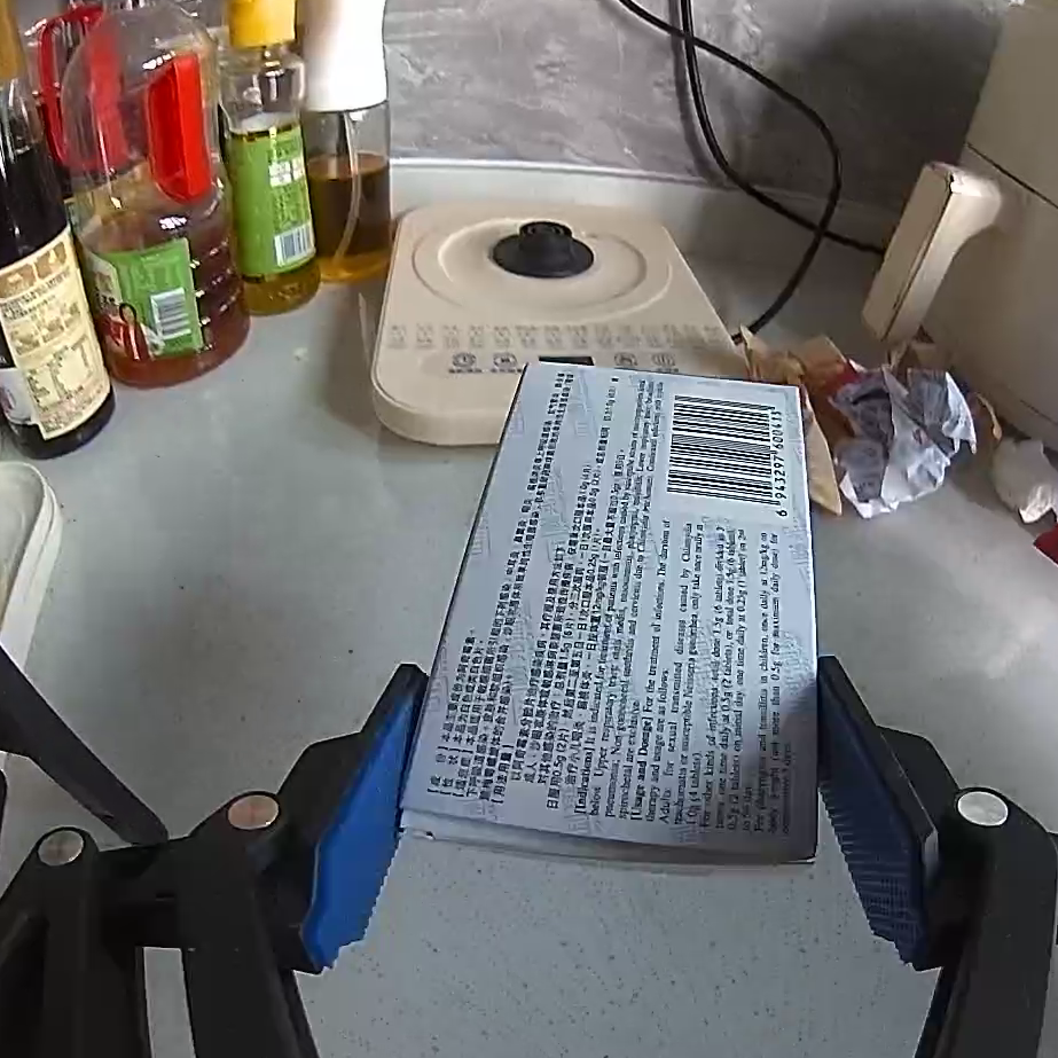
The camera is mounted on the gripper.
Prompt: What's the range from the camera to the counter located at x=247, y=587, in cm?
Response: 22.9cm from the camera.

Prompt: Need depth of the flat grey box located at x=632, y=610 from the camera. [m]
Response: 0.116m.

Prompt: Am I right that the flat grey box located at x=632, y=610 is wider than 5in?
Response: no

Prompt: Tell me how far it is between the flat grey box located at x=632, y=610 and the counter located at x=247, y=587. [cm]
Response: Around 17.6cm.

